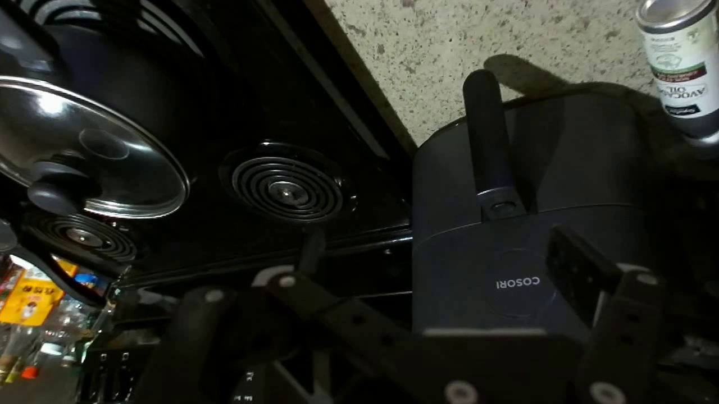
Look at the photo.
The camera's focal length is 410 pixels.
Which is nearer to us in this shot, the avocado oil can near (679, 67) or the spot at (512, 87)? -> the avocado oil can near (679, 67)
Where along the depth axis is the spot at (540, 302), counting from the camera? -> 329 mm
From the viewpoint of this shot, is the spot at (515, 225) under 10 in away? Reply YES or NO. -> NO
